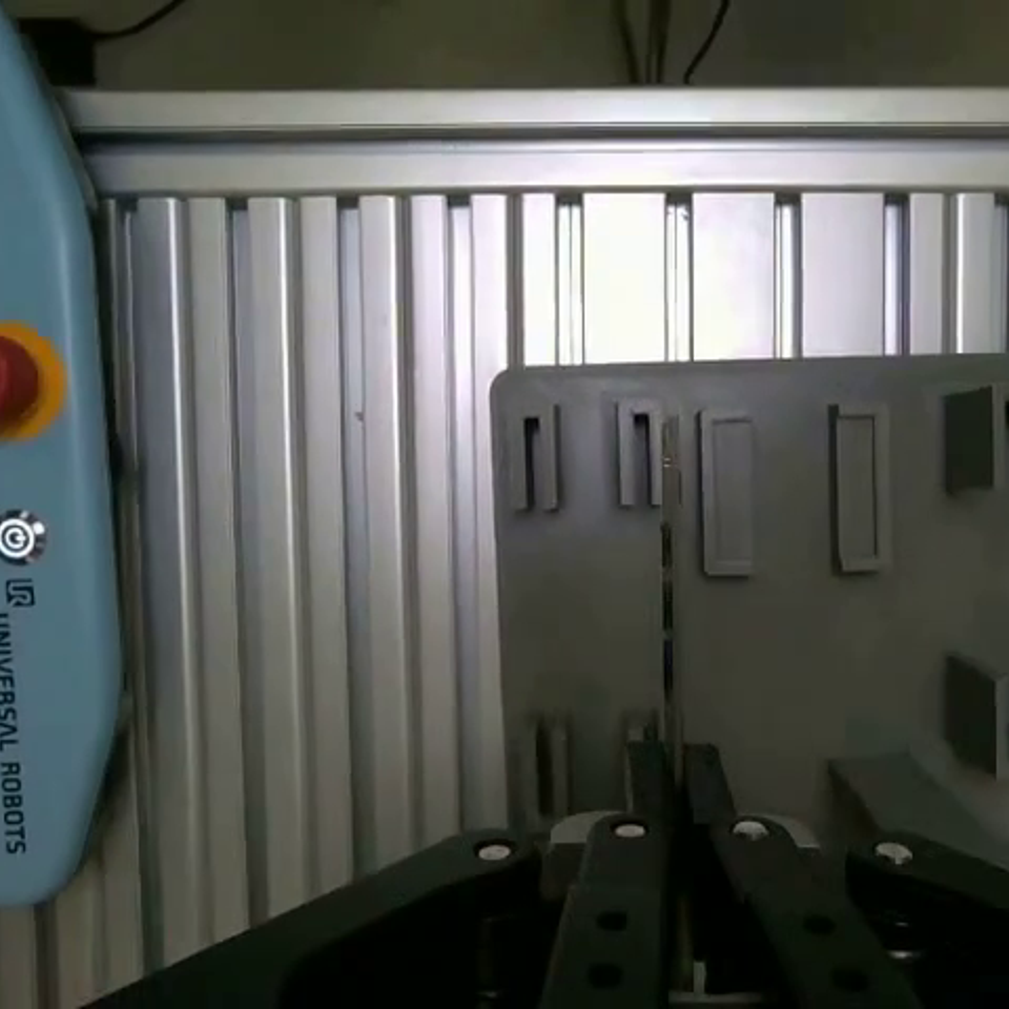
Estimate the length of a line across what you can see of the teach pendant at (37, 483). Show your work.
Actual span ~ 27.2 cm
Opposite edges: (37, 68), (37, 902)
Span in pixels = 902 - 68 = 834 px
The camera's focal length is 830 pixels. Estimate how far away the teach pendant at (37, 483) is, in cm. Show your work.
Depth = focal length * actual span / span in pixels = 830 * 27.2 / 834 = 27.1 cm
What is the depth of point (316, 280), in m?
0.299
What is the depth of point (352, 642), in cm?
30.5
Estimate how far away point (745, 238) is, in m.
0.299
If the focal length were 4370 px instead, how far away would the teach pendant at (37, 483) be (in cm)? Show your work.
Depth = focal length * actual span / span in pixels = 4370 * 27.2 / 834 = 142.5 cm
